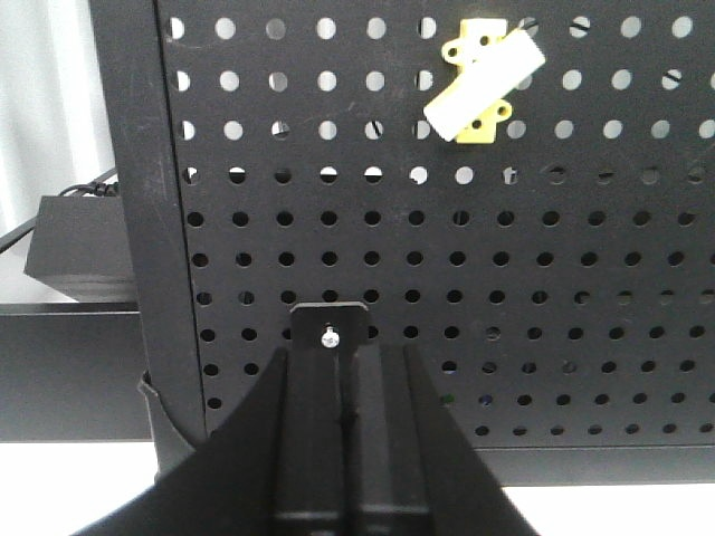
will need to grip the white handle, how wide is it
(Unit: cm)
1.4

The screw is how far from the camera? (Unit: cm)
21.0

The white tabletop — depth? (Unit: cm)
23.5

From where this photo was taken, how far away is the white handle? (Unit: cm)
16.4

